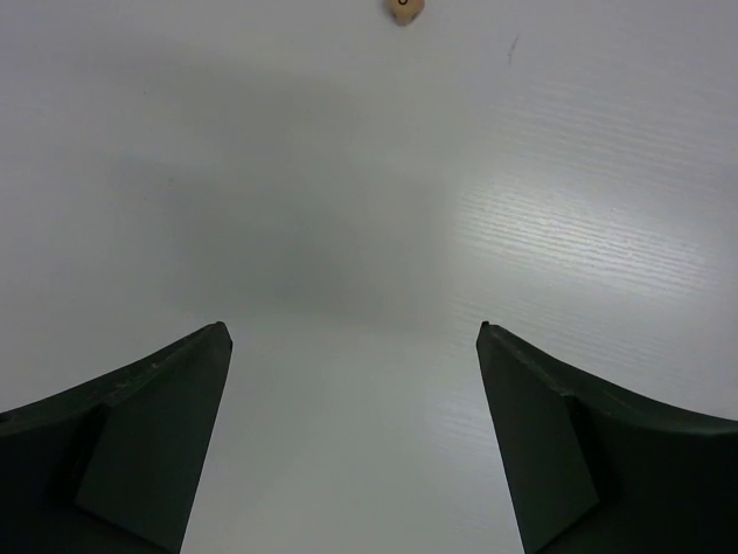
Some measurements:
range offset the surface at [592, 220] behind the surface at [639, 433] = 7.9 inches
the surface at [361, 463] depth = 12.0 inches
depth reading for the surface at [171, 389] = 4.2 inches
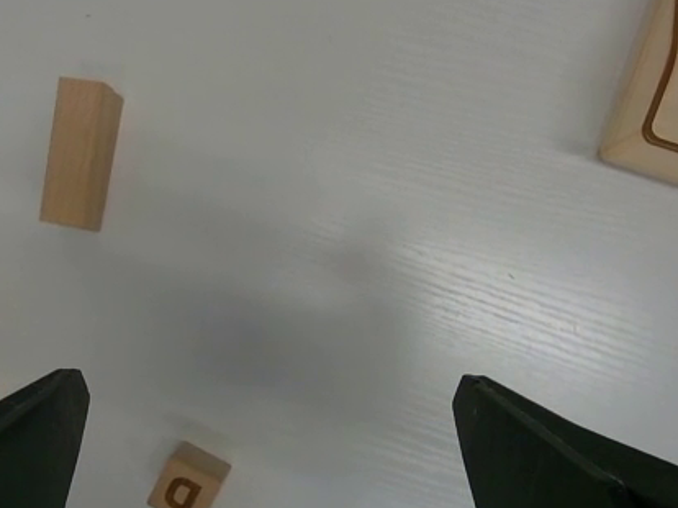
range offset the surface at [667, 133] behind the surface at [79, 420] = 7.8 inches
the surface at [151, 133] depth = 13.6 inches
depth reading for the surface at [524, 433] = 4.3 inches
